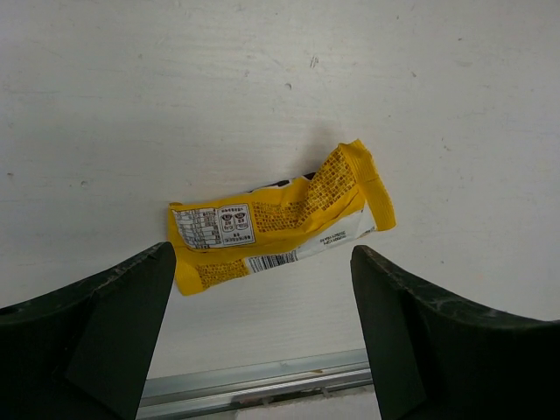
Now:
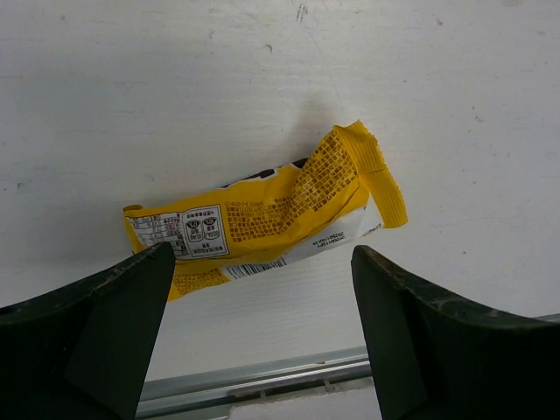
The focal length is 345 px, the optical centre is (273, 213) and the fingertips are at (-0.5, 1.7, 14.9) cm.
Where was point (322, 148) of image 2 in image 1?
[329, 161]
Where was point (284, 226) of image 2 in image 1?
[299, 222]
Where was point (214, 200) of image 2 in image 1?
[243, 200]
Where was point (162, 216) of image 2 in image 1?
[201, 210]
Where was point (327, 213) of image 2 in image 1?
[333, 211]
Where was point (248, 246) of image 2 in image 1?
[270, 236]
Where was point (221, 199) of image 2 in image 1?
[248, 199]
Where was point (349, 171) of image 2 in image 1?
[350, 179]
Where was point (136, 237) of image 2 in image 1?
[177, 228]
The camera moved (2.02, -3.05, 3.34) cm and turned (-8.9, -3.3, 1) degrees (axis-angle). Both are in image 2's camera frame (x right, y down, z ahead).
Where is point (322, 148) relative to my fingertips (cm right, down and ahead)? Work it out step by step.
In image 1: (329, 161)
Lens distortion: small
Without the rotation = (329, 161) rotated by (8.9, 3.3, -1) degrees = (351, 102)
Parallax in y = 102 - 148 = -46 px
Pixels from centre = 102 - 213 = -111 px
Depth = (focal length · move down - pixels from centre · move ahead) / parallax = (345 · (-3.05) - (-111) · 3.34) / (-46) = (-1052.25 - (-370.74)) / (-46) = -681.51 / (-46) = 14.8 cm
Right of the camera = (x - centre x) · depth / focal length = (322 - 273) · 14.8 / 345 = 2.1 cm
Down from the camera = (y - centre y) · depth / focal length = (148 - 213) · 14.8 / 345 = -2.8 cm
From the fingertips = (right, down, depth) - fingertips = (2.1, -2.8, 14.8) - (-0.5, 1.7, 14.9) = (2.6, -4.5, -0.1) cm
Between the fingers? no
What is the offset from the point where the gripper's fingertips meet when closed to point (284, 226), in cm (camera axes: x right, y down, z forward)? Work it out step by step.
In image 1: (299, 222)
Lens distortion: small
Without the rotation = (299, 222) rotated by (8.9, 3.3, -1) degrees = (319, 167)
Parallax in y = 167 - 226 = -59 px
Pixels from centre = 167 - 213 = -46 px
Depth = (focal length · move down - pixels from centre · move ahead) / parallax = (345 · (-3.05) - (-46) · 3.34) / (-59) = (-1052.25 - (-153.64)) / (-59) = -898.61 / (-59) = 15.2 cm
Right of the camera = (x - centre x) · depth / focal length = (284 - 273) · 15.2 / 345 = 0.5 cm
Down from the camera = (y - centre y) · depth / focal length = (226 - 213) · 15.2 / 345 = 0.6 cm
From the fingertips = (right, down, depth) - fingertips = (0.5, 0.6, 15.2) - (-0.5, 1.7, 14.9) = (1.0, -1.1, 0.3) cm
Between the fingers? maybe
